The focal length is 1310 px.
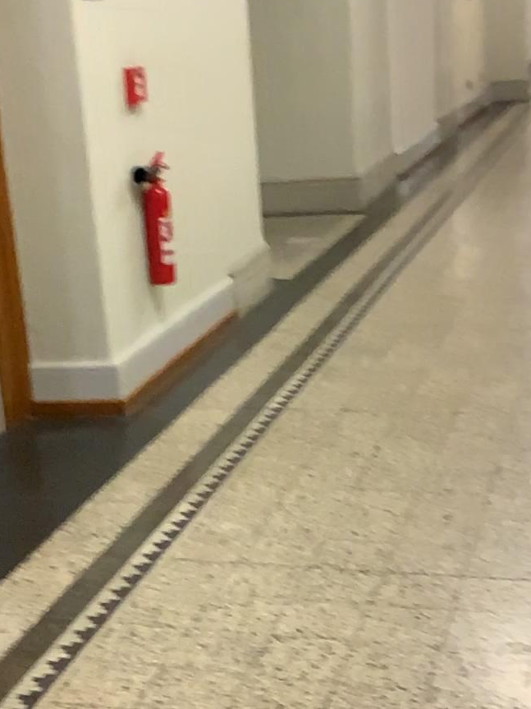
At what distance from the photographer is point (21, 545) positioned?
3.70 meters

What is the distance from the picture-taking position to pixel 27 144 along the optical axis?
4.78m

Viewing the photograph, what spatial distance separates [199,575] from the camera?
11.2ft

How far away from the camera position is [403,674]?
2.86 m

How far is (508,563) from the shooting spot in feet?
11.1

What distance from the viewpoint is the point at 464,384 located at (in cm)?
491

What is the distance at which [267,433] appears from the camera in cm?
452

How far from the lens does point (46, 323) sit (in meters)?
4.95
